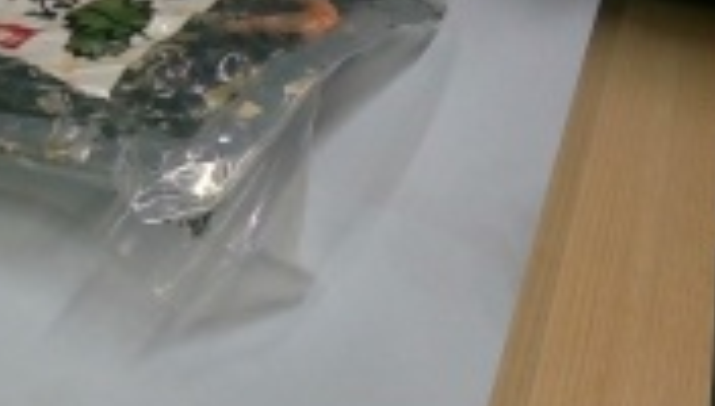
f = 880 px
camera depth of the surface at (611, 286): 27cm
closer: the surface at (335, 152) or the surface at (115, 119): the surface at (115, 119)
the surface at (522, 144) vs the surface at (615, 10) nearer camera: the surface at (522, 144)
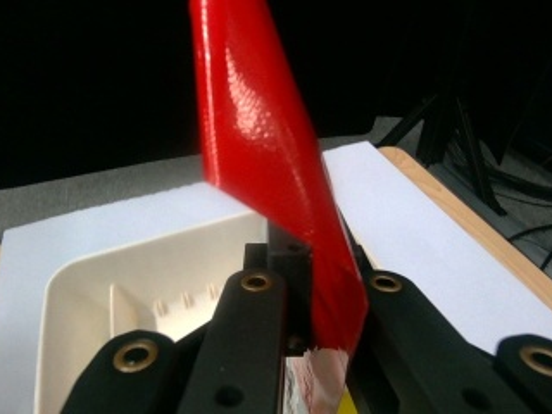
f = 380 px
camera depth of the surface at (409, 304): 7cm
closer: the surface at (361, 307) or the surface at (214, 232): the surface at (361, 307)
the surface at (526, 118) vs the surface at (490, 154) nearer camera: the surface at (526, 118)
